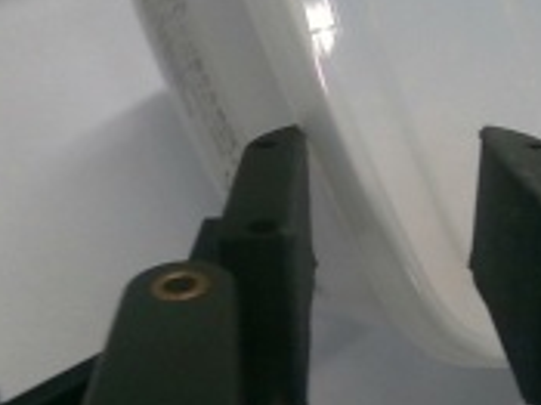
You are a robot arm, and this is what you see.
Between the spot at pixel (493,384) and the spot at pixel (530,372), the one more in the foreground is the spot at pixel (530,372).
Looking at the spot at pixel (125,134) and the spot at pixel (248,57), the camera sits closer to the spot at pixel (248,57).
The distance from the spot at pixel (493,384) to the spot at pixel (248,57) is 11.1 cm.
By my estimate, the spot at pixel (85,66) is 18.5 cm from the camera.
